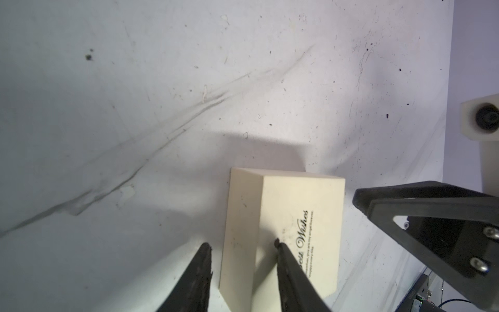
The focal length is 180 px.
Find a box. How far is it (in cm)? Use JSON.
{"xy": [286, 206], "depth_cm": 10.1}
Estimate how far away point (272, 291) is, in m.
0.10
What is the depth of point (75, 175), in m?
0.08
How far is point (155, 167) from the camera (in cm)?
9.4
